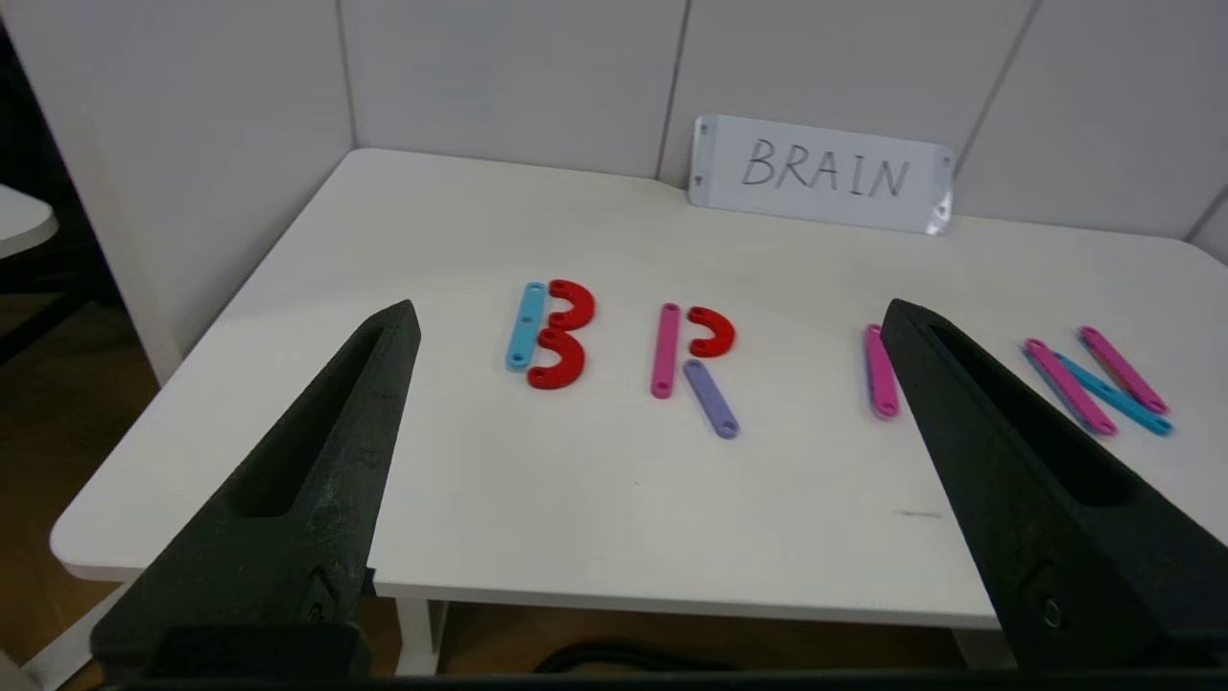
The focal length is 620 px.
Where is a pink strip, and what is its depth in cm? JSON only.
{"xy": [1101, 348], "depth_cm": 62.5}
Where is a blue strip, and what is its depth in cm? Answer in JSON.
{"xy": [522, 344], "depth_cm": 52.0}
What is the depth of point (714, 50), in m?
0.740
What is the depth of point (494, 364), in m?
0.513
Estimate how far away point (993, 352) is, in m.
0.612
